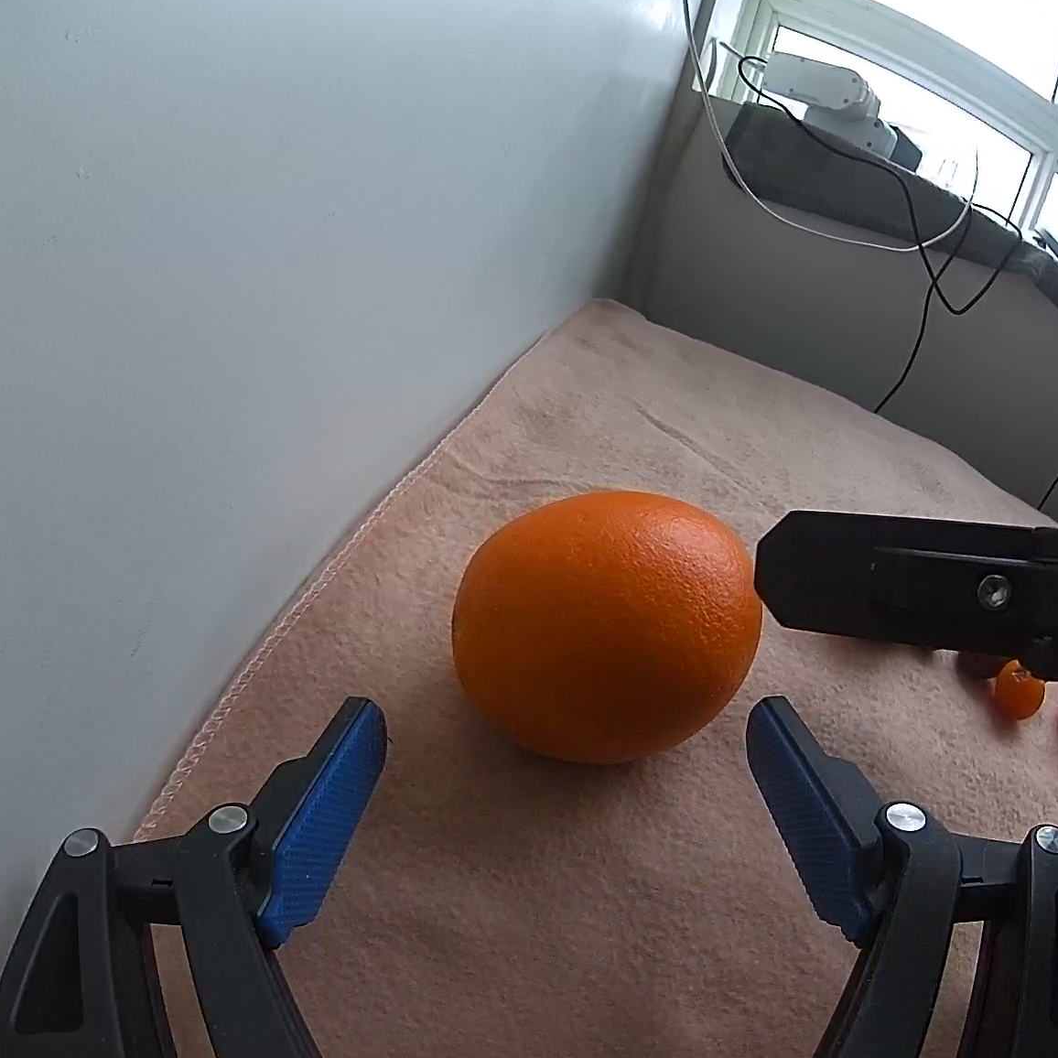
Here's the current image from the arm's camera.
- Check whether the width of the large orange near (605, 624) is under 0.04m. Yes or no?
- No.
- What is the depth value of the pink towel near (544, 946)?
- Around 0.099m.
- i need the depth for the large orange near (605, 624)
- Around 0.107m.
